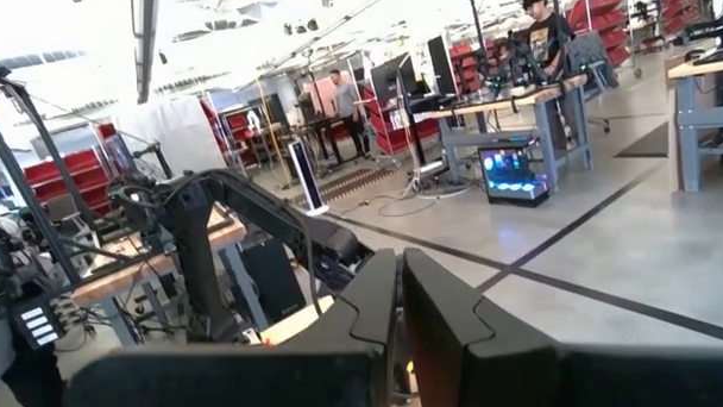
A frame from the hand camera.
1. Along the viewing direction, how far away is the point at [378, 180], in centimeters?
Depth: 524.1 centimeters.
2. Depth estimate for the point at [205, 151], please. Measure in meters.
The point at [205, 151] sits about 3.422 meters away.
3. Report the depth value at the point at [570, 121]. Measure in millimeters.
It's about 3314 millimeters away.
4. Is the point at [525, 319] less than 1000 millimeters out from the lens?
no
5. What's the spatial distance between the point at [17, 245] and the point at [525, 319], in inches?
~96.8 inches
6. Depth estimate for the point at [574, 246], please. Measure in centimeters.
The depth is 235.1 centimeters.
